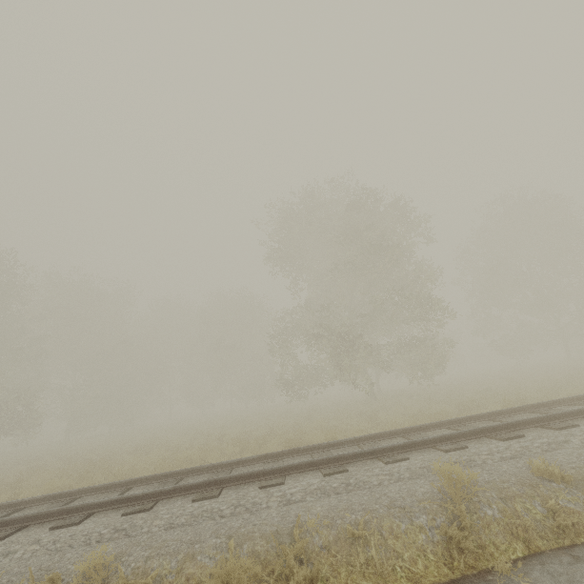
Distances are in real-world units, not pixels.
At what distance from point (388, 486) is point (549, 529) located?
6.90 ft

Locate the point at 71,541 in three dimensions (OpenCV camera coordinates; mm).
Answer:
(-3553, 4027, 4921)

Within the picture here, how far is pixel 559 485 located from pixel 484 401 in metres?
9.46

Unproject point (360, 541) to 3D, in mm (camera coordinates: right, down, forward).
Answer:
(847, 3092, 3819)

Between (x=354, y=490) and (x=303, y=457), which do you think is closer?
(x=354, y=490)

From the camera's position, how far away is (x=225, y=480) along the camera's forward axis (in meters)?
6.09

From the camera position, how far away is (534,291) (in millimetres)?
26964

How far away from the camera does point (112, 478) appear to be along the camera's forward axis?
9.73m

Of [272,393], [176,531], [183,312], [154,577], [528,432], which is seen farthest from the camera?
[183,312]

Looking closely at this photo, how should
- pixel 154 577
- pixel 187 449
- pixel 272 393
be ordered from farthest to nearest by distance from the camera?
pixel 272 393 > pixel 187 449 > pixel 154 577

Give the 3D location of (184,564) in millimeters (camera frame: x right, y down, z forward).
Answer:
(-1413, 3572, 4019)

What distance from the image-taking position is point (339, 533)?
4.18 m

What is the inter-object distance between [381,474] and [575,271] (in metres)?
32.5

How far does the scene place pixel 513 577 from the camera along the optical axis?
3511mm

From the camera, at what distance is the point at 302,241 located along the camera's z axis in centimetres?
2419

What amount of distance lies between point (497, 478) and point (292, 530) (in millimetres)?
3300

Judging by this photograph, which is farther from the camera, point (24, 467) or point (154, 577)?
point (24, 467)

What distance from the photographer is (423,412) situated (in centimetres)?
1278

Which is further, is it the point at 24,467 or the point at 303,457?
the point at 24,467

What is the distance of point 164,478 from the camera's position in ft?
24.2

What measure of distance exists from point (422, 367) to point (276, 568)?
17540mm
